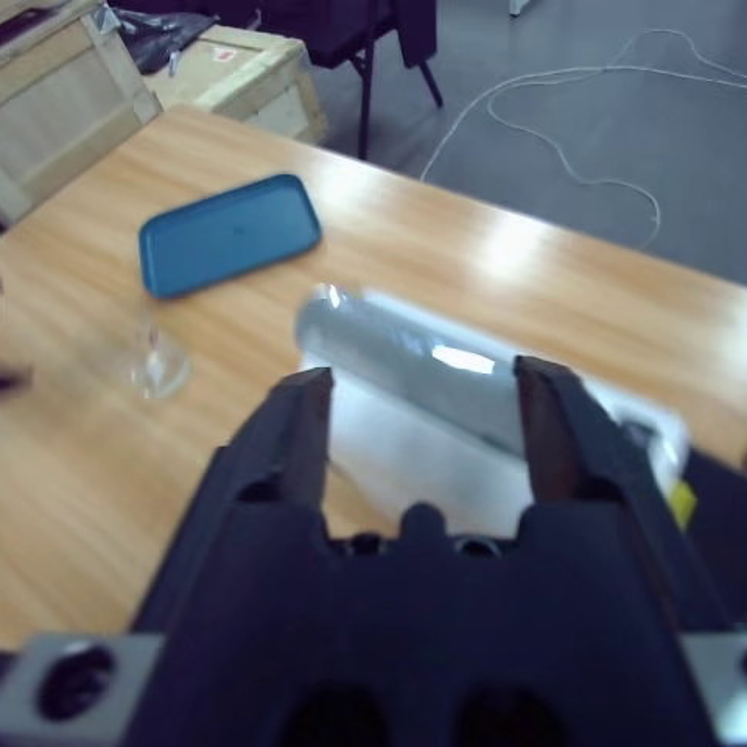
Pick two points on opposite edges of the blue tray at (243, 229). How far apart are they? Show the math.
Real size ≈ 23.8 cm
Opposite edges: (142, 264), (311, 205)
Apparent size = sqrt((311 - 142)^2 + (264 - 205)^2) = 179 px
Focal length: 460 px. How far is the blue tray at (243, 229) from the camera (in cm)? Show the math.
Distance = focal length * real size / apparent size = 460 * 23.8 / 179 = 61.2 cm
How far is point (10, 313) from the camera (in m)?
0.605
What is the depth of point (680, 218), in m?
1.615
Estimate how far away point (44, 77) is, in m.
0.810
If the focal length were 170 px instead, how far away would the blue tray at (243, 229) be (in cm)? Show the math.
Distance = focal length * real size / apparent size = 170 * 23.8 / 179 = 22.6 cm
